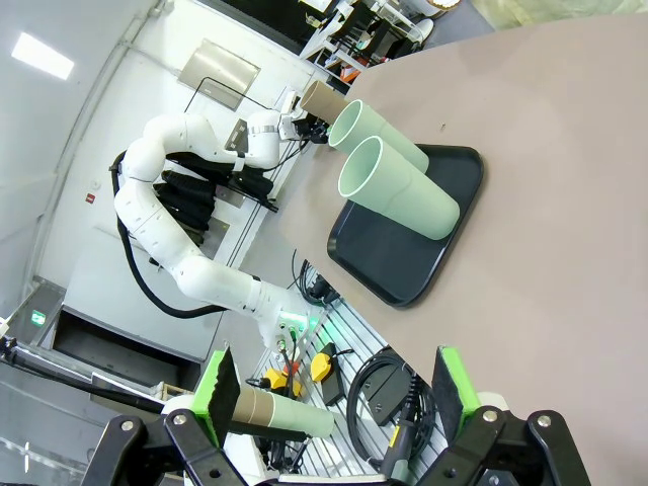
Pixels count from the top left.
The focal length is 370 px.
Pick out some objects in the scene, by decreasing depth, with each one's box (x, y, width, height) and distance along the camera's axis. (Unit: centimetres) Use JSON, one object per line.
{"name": "metal wall panel", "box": [178, 39, 82, 71], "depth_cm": 370.3}
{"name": "green exit sign", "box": [31, 310, 15, 17], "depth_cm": 326.2}
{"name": "black tray", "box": [327, 145, 157, 162], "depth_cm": 58.1}
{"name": "light green cup", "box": [329, 100, 100, 73], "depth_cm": 52.0}
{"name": "light green cup", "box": [338, 136, 122, 104], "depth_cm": 41.4}

